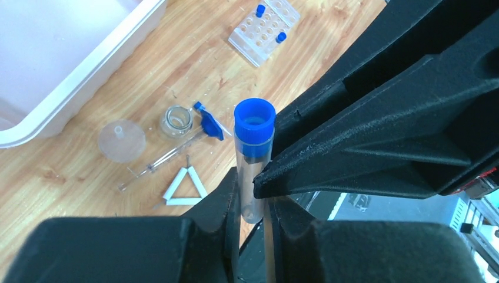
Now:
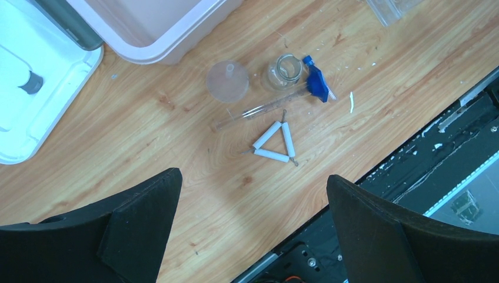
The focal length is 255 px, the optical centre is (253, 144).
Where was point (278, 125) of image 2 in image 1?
[184, 171]
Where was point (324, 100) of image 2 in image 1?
[221, 138]
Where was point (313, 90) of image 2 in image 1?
[208, 132]
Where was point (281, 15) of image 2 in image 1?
[164, 69]
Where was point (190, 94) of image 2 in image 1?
[82, 161]
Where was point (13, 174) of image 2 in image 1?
out of view
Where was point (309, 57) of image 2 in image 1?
[198, 103]
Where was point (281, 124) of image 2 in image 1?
[187, 169]
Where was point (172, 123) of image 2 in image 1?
[66, 197]
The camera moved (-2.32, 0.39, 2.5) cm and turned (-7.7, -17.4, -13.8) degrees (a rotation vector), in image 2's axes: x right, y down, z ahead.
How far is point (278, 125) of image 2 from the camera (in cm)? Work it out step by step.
Match in image 1: (184, 171)
Lens distortion: small
Corrected for the turn = (184, 171) rotated by (7.7, 17.4, 13.8) degrees = (262, 129)
Parallax in x = 262 - 278 = -16 px
Pixels from centre = 262 - 253 = 9 px
Depth = (focal length * move right - pixels from centre * move ahead) / parallax = (255 * (-2.32) - 9 * 2.5) / (-16) = (-591.6 - 22.5) / (-16) = -614.1 / (-16) = 38.4 cm
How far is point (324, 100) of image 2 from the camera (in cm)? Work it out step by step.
Match in image 1: (221, 138)
Lens distortion: small
Corrected for the turn = (221, 138) rotated by (7.7, 17.4, 13.8) degrees = (305, 105)
Parallax in x = 305 - 324 = -19 px
Pixels from centre = 305 - 253 = 52 px
Depth = (focal length * move right - pixels from centre * move ahead) / parallax = (255 * (-2.32) - 52 * 2.5) / (-19) = (-591.6 - 130) / (-19) = -721.6 / (-19) = 38.0 cm
